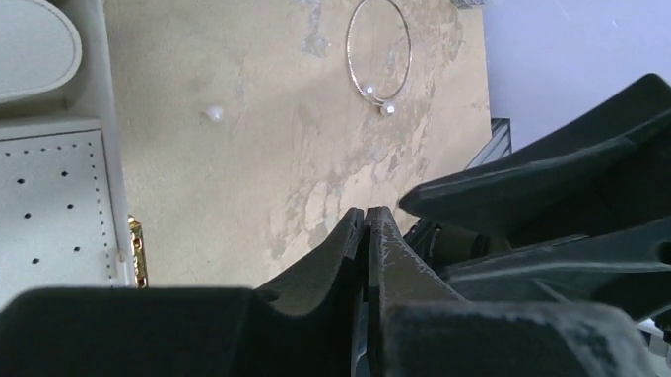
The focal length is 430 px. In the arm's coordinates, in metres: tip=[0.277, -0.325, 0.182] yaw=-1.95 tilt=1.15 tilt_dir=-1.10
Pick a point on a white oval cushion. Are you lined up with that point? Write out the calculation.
White oval cushion: pixel (26, 44)
Going straight down, the gripper lands at: (136, 174)
Error right in the picture ≈ -0.071 m
Error up in the picture ≈ 0.057 m
Picture right, in the arm's axes = (cos(yaw), sin(yaw)) = (cos(-1.95), sin(-1.95)) = (-0.370, -0.929)
Picture up, in the arm's axes = (-sin(yaw), cos(yaw)) = (0.929, -0.370)
Move = error right × picture right + error up × picture up = -0.071 × (-0.370, -0.929) + 0.057 × (0.929, -0.370) = (0.079, 0.045) m
Goal = tip + move = (0.277, -0.325) + (0.079, 0.045) = (0.356, -0.280) m
Length of the move = √(0.079² + 0.045²) = 0.091 m
Lined up (within 0.02 m)? 0.091 ≥ 0.02, so no
